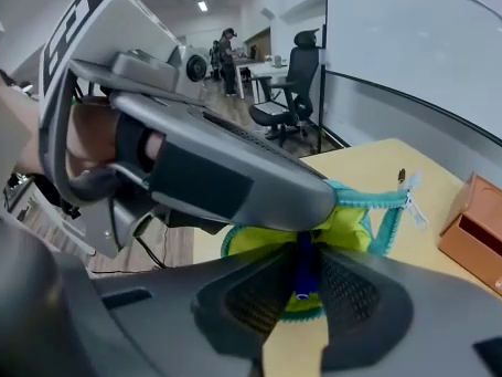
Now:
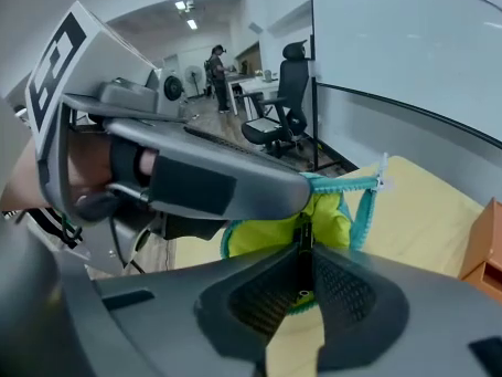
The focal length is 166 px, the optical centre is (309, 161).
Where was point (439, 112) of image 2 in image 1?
[436, 103]
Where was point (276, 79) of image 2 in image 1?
[285, 65]
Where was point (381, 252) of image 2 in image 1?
hidden
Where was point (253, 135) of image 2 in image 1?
[260, 117]
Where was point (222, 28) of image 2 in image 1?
[232, 12]
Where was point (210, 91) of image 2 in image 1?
[217, 74]
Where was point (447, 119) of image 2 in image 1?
[443, 110]
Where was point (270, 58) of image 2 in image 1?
[280, 44]
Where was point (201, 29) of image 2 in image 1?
[211, 11]
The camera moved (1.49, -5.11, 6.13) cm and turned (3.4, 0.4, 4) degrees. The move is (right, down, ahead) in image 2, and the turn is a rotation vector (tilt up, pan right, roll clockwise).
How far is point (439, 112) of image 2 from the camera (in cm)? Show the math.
In image 1: (436, 103)
Lens distortion: too large to triangulate
Depth ≈ 45.2 cm
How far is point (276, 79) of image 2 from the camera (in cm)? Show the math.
In image 1: (285, 65)
Lens distortion: too large to triangulate
Depth ≈ 190.2 cm
